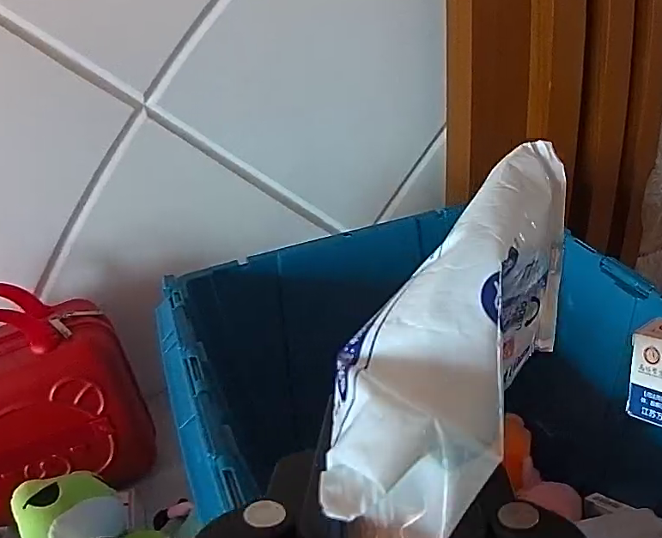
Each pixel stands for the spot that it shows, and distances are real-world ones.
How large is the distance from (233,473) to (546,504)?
35.0 cm

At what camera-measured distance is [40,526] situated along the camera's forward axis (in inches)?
16.50

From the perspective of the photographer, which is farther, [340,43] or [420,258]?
[340,43]

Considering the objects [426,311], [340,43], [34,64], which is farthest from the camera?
[340,43]

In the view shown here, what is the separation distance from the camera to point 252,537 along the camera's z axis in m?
0.073

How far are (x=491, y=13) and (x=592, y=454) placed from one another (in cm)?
59.2

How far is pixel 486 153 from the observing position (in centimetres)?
76.3

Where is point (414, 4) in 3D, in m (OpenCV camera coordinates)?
(0.118, -0.403, 0.725)

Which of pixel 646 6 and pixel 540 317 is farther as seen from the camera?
pixel 646 6

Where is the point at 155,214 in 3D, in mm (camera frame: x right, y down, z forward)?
(-240, -74, 694)

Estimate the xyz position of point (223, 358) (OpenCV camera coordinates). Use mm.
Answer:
(-118, 97, 565)

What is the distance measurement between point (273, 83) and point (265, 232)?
0.723 feet

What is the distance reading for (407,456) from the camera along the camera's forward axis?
0.246 ft

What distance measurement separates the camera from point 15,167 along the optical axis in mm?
574

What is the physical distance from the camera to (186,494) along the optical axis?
619 millimetres

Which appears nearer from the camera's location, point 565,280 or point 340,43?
point 565,280

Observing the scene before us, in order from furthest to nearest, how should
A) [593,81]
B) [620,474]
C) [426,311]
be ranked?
[593,81]
[620,474]
[426,311]

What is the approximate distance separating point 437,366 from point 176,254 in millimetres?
691

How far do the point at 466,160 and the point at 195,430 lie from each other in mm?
584

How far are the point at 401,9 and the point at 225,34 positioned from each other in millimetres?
271

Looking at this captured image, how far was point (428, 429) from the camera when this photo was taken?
0.077 m

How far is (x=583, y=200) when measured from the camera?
0.874 metres

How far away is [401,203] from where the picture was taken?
87.8 cm
